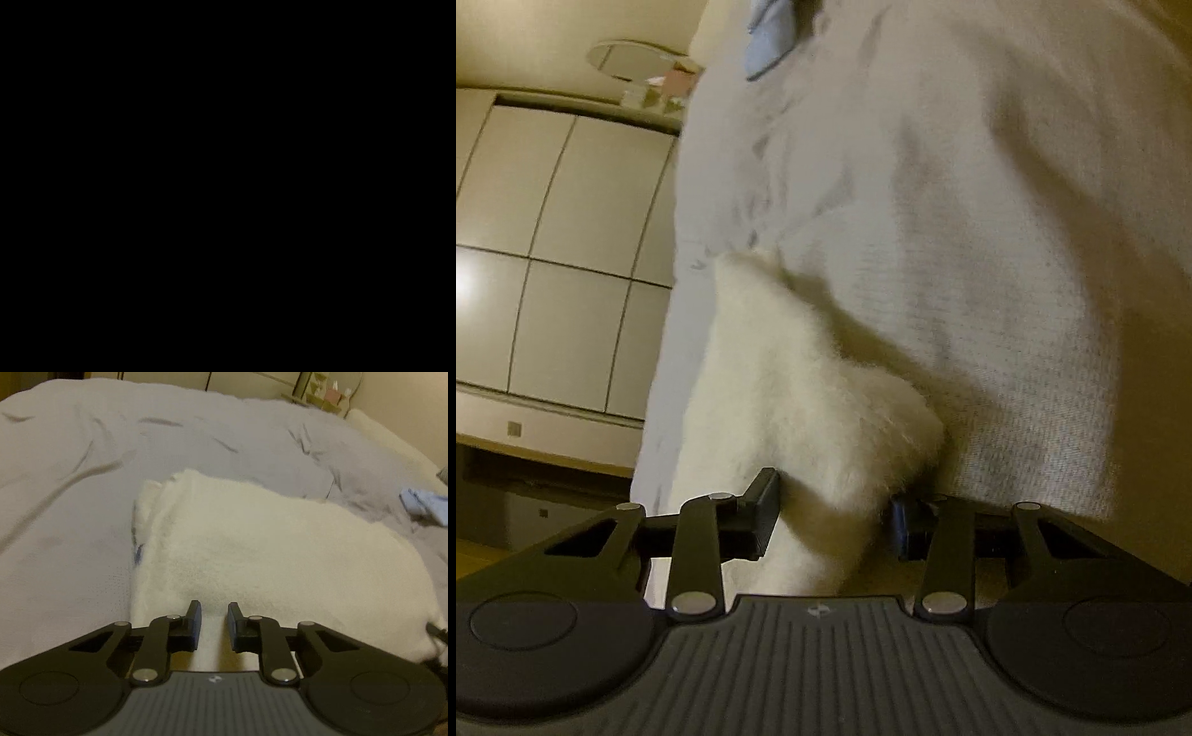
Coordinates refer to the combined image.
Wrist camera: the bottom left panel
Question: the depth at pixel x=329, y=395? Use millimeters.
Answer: ~1463mm

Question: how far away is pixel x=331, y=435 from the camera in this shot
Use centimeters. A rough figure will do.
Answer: ~74cm

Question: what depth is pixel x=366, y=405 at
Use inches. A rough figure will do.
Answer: ~50in

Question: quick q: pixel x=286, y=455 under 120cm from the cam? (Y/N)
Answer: Y

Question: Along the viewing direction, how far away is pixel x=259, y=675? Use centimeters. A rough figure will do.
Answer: ~6cm

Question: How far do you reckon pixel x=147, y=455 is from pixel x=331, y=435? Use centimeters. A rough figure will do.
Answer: ~70cm

